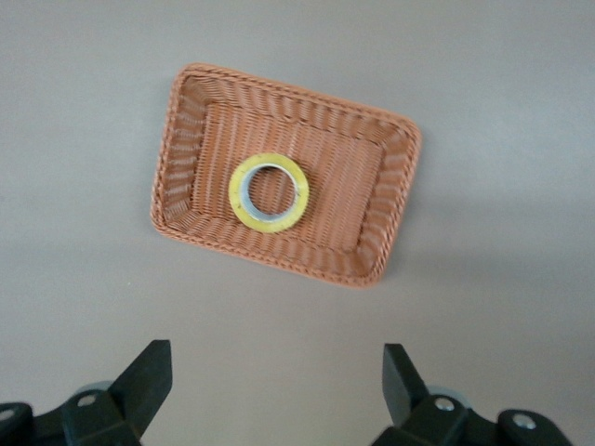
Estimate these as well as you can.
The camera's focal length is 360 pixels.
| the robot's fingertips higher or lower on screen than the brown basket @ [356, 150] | lower |
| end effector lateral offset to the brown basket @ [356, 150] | right by 94 mm |
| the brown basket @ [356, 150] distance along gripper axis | 391 mm |
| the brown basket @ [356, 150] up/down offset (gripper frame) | up by 143 mm |
